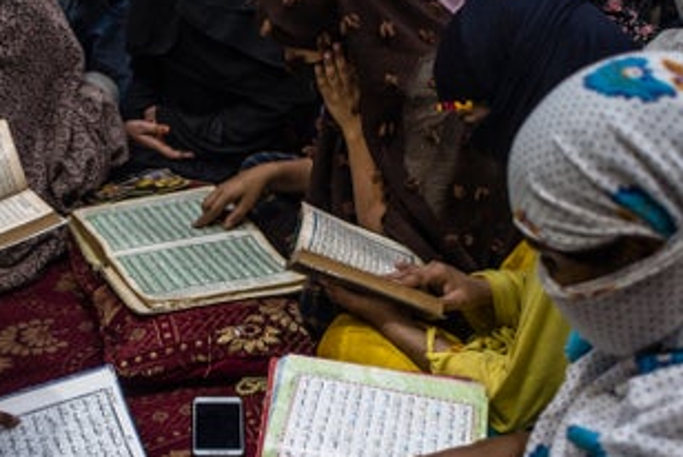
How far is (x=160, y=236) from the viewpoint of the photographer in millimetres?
2484

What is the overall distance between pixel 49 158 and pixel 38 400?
3.76ft

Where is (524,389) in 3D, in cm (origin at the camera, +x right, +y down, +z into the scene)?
(29, 26, 172)

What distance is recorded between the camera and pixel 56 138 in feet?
9.04

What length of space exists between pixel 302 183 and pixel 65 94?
2.37 feet

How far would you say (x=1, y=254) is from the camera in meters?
2.44

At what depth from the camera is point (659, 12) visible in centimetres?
407

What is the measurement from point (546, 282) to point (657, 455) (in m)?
0.24

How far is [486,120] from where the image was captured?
203cm

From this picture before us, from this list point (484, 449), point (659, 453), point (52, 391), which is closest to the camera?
point (659, 453)

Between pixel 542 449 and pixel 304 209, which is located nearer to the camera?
pixel 542 449

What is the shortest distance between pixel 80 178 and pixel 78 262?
322 millimetres

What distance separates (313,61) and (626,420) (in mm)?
1370

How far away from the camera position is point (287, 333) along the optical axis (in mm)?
2198

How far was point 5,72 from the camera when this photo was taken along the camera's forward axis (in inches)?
104

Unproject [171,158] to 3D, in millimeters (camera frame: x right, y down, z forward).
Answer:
(-473, -193, 2954)

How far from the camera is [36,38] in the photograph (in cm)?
270

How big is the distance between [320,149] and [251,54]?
2.08ft

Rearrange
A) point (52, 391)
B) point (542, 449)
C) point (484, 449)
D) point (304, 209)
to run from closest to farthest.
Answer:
point (542, 449), point (484, 449), point (52, 391), point (304, 209)

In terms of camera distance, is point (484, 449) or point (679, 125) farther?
point (484, 449)

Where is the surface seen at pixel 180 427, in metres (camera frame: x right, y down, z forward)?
(-0.30, 0.37, 1.96)

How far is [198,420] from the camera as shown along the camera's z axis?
191 centimetres

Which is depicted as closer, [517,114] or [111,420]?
[111,420]
